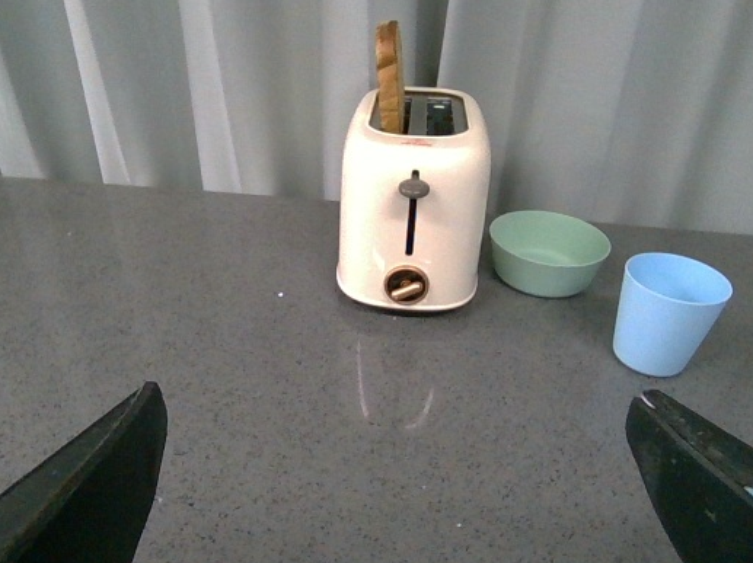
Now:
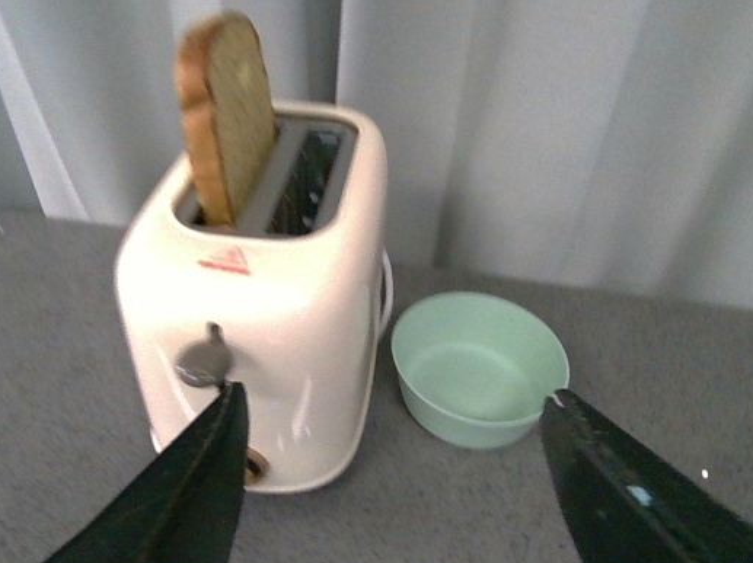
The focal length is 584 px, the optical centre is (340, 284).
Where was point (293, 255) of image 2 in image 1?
[452, 140]
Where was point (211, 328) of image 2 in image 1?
[414, 173]
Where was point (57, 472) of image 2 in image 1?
[277, 312]
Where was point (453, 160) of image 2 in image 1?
[513, 130]
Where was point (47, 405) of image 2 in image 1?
[255, 283]
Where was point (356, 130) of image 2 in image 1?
[459, 98]
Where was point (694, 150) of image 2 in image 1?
[680, 113]
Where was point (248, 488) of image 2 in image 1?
[413, 305]
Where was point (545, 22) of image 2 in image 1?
[576, 28]
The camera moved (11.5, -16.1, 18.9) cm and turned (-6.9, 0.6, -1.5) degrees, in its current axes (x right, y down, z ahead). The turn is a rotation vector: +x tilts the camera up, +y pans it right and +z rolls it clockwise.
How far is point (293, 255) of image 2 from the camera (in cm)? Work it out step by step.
In image 1: (452, 140)
Lens distortion: small
With the camera's turn undone = (452, 140) rotated by (6.9, -0.6, 1.5) degrees = (455, 66)
Shift in y = 66 - 255 = -189 px
Pixels from centre = 66 - 284 = -218 px
Depth = (focal length · move down - pixels from centre · move ahead) / shift = (584 · (-16.1) - (-218) · 18.9) / (-189) = (-9402.4 - (-4120.2)) / (-189) = -5282.2 / (-189) = 27.9 cm
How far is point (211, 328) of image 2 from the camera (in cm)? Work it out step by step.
In image 1: (414, 173)
Lens distortion: small
With the camera's turn undone = (414, 173) rotated by (6.9, -0.6, 1.5) degrees = (414, 100)
Shift in y = 100 - 328 = -228 px
Pixels from centre = 100 - 284 = -184 px
Depth = (focal length · move down - pixels from centre · move ahead) / shift = (584 · (-16.1) - (-184) · 18.9) / (-228) = (-9402.4 - (-3477.6)) / (-228) = -5924.8 / (-228) = 26.0 cm
